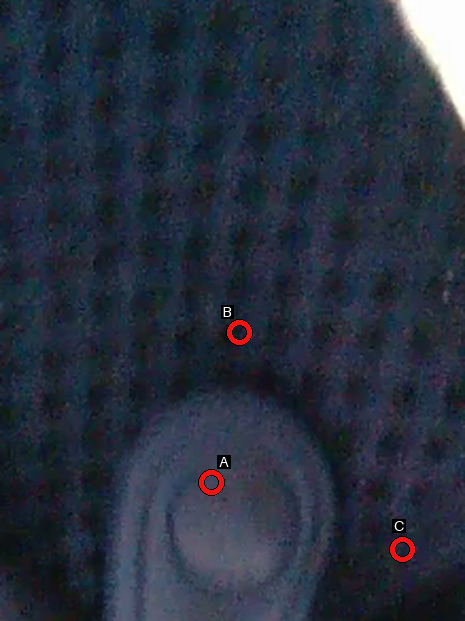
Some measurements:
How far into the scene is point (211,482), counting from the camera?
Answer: 5.7 centimeters.
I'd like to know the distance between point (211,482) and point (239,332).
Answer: 1.1 centimeters.
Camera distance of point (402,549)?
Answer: 6.0 centimeters.
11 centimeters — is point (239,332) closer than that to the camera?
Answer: Yes.
